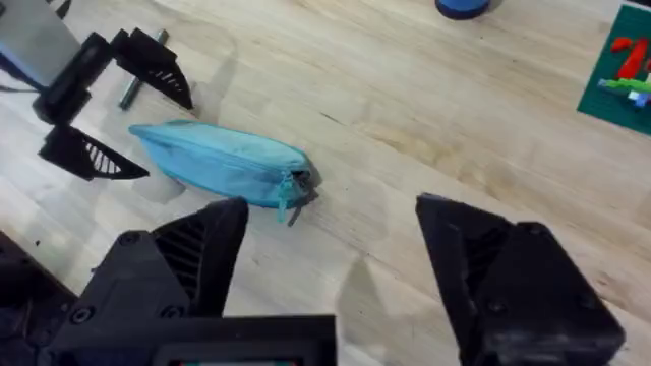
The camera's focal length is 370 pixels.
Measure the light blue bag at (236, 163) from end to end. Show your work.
True size ≈ 22.3 cm
Edges: (140, 125), (308, 192)
Size in pixels = √((308 - 140)² + (192 - 125)²) = 181 px
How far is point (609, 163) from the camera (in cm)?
42.4
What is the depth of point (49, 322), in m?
0.480
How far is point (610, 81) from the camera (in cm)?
43.0
